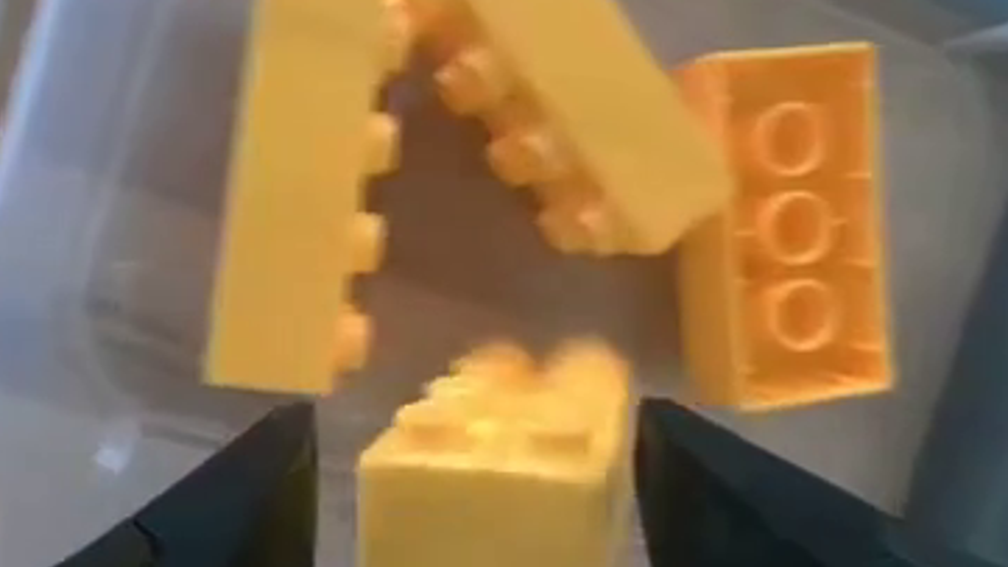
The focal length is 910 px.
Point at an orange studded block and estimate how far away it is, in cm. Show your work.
Position in the image: (316, 143)
Edges: (229, 167), (365, 186)
Size in pixels = sqrt((365 - 229)**2 + (186 - 167)**2) = 137 px
Physical size ~ 2.0 cm
Depth = focal length * physical size / size in pixels = 910 * 2.0 / 137 = 13.3 cm
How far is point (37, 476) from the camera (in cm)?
16.8
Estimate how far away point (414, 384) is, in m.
0.18
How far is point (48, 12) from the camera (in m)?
0.16
